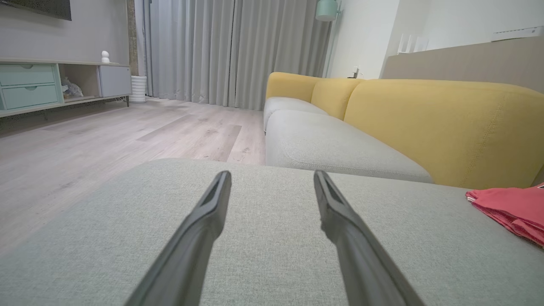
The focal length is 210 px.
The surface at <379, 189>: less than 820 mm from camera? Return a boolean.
True
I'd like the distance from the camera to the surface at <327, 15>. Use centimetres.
276.3
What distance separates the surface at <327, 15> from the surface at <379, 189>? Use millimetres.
3143
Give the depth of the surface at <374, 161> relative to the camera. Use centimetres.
70.9
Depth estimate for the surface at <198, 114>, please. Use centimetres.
264.5
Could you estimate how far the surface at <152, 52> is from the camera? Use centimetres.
322.3
